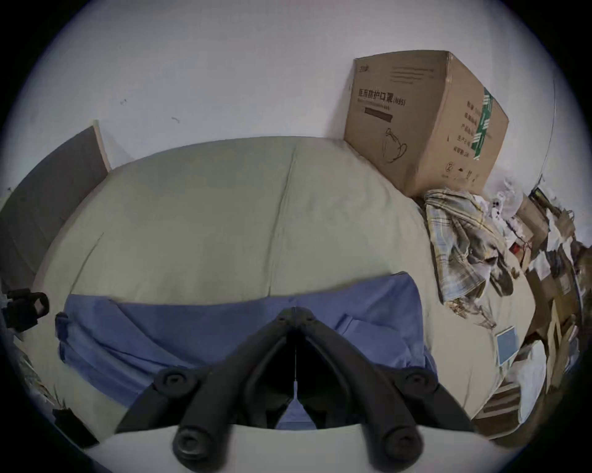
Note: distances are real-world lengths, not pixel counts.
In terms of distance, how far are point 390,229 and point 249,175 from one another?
0.411 metres

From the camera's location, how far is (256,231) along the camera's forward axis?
0.332 meters

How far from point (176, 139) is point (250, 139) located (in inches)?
17.64

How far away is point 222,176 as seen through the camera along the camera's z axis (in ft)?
1.589

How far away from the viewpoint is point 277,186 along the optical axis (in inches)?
17.89

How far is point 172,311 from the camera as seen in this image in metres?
0.197

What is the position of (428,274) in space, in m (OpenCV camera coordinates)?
(0.275, 0.079, 0.292)

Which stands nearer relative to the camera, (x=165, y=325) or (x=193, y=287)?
(x=165, y=325)

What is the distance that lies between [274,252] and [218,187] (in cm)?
27.9

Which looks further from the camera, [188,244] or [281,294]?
[188,244]

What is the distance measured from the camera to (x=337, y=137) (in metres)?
0.926

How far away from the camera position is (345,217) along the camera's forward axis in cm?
38.4

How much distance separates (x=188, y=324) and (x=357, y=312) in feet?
0.759

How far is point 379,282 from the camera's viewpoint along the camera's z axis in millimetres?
246

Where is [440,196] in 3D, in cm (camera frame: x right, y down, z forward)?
(44.7, -12.6, 41.1)

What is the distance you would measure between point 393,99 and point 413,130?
175 millimetres

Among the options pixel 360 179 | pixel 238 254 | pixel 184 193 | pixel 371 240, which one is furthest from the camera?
pixel 360 179

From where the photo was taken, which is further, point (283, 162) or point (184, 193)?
point (283, 162)

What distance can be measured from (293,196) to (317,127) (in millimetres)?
696

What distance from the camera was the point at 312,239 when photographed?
32.8 centimetres

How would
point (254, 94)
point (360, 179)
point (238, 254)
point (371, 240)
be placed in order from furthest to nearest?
point (254, 94) → point (360, 179) → point (371, 240) → point (238, 254)

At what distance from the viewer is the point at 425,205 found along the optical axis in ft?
1.494

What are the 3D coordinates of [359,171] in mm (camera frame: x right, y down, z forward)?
(232, -241, 586)
